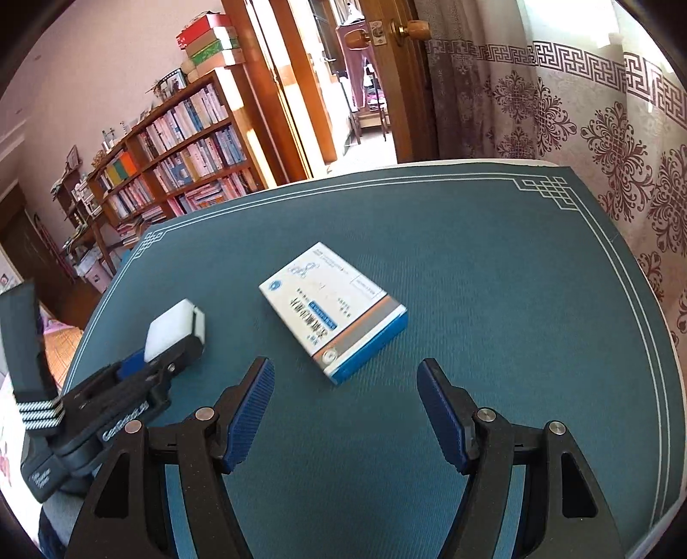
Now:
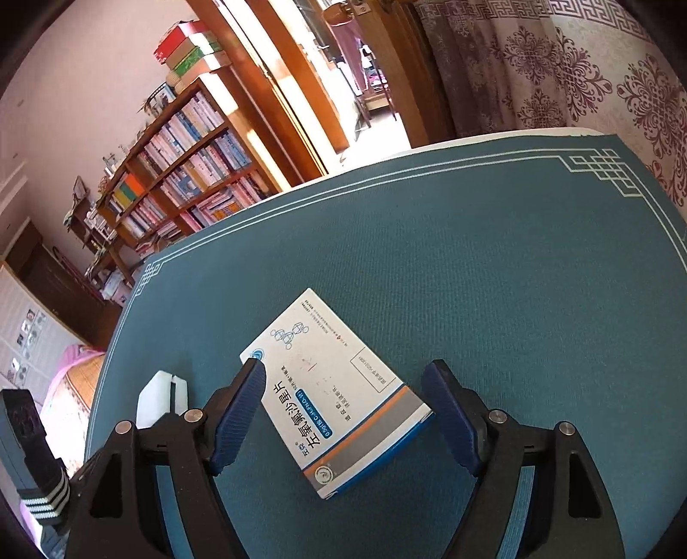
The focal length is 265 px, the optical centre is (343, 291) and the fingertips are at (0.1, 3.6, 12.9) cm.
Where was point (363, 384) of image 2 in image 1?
[360, 295]
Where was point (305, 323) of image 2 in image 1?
[316, 262]
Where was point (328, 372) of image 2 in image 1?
[334, 289]
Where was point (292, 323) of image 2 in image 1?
[306, 263]
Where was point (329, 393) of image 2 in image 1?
[335, 302]
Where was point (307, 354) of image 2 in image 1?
[318, 280]
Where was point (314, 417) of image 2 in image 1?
[323, 317]
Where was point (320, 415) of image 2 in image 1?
[327, 316]
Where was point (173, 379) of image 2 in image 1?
[195, 310]
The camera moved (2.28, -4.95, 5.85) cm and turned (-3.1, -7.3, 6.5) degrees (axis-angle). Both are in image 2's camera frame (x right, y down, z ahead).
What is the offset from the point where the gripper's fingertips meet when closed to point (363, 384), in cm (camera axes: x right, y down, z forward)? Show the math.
In image 1: (360, 295)
Lens distortion: small
Corrected for the turn = (360, 295) rotated by (3.1, 7.3, -6.5) degrees = (394, 277)
Shift in y = 277 - 384 = -107 px
Pixels from centre = 277 - 291 = -14 px
Depth = (focal length · move down - pixels from centre · move ahead) / shift = (265 · (-4.95) - (-14) · 5.85) / (-107) = (-1311.75 - (-81.9)) / (-107) = -1229.85 / (-107) = 11.5 cm
Right of the camera ≈ 0.9 cm
Down from the camera ≈ 4.2 cm
Offset = (right, down, depth) - fingertips = (0.9, 4.2, 11.5) - (0.1, 3.6, 12.9) = (0.8, 0.6, -1.4) cm
If I closed now, would that point be between the fingertips? yes
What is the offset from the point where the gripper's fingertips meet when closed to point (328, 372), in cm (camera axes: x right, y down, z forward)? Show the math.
In image 1: (334, 289)
Lens distortion: small
Corrected for the turn = (334, 289) rotated by (3.1, 7.3, -6.5) degrees = (367, 274)
Shift in y = 274 - 372 = -98 px
Pixels from centre = 274 - 291 = -17 px
Depth = (focal length · move down - pixels from centre · move ahead) / shift = (265 · (-4.95) - (-17) · 5.85) / (-98) = (-1311.75 - (-99.45)) / (-98) = -1212.3 / (-98) = 12.4 cm
Right of the camera = (x - centre x) · depth / focal length = (328 - 343) · 12.4 / 265 = -0.7 cm
Down from the camera = (y - centre y) · depth / focal length = (372 - 291) · 12.4 / 265 = 3.8 cm
Offset = (right, down, depth) - fingertips = (-0.7, 3.8, 12.4) - (0.1, 3.6, 12.9) = (-0.8, 0.2, -0.5) cm
If I closed now, would that point be between the fingertips? yes
